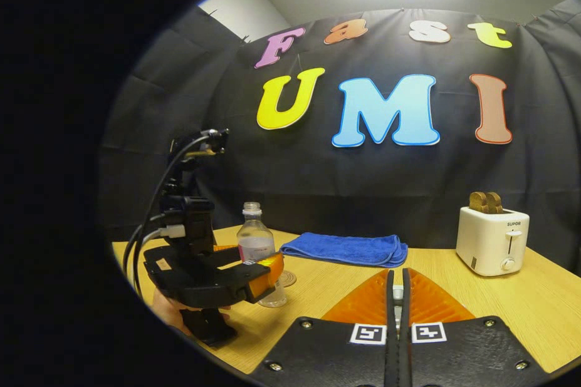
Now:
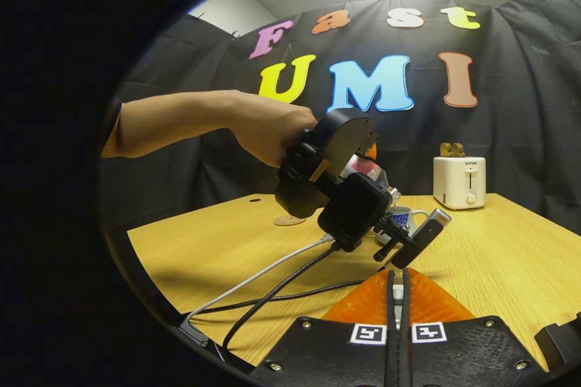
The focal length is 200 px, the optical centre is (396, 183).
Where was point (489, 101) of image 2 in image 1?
[524, 136]
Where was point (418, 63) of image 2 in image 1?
[445, 86]
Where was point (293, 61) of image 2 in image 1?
[299, 74]
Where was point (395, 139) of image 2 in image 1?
[414, 181]
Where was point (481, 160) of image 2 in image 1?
[525, 219]
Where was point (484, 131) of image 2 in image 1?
[518, 174]
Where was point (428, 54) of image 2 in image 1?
[457, 76]
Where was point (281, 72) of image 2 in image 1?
[285, 86]
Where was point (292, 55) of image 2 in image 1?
[299, 67]
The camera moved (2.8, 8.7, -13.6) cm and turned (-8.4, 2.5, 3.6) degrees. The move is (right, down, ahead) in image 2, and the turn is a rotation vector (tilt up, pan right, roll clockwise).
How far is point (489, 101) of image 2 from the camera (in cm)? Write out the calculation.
In image 1: (524, 136)
Lens distortion: too large to triangulate
Depth by eye ≈ 69.7 cm
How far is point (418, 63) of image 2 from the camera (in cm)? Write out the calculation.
In image 1: (445, 86)
Lens distortion: too large to triangulate
Depth by eye ≈ 67.3 cm
